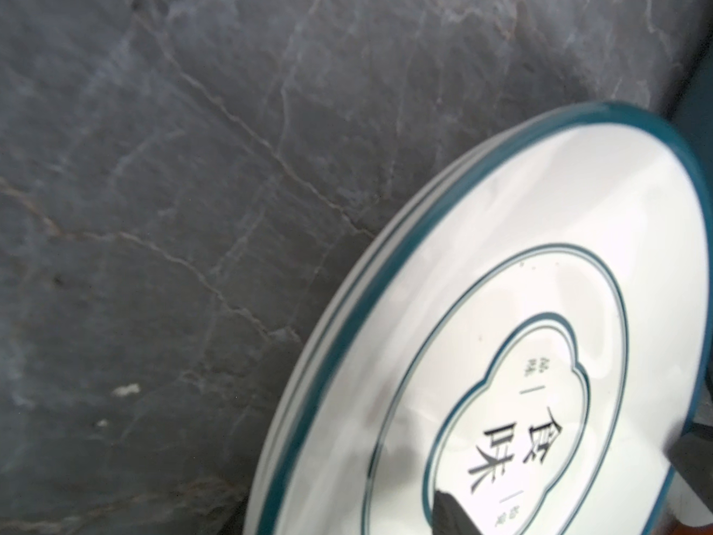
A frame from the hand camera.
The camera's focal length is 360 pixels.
Q: Estimate the distance between the camera and the white plate seen at 500,365. Tell me briefly.
A: Maybe 4.3 inches.
Q: Which horizontal and vertical shift centers the end effector on the white plate seen at 500,365? Answer in a sentence.
A: The offset is 1.8 inches right and 0.9 inches up.
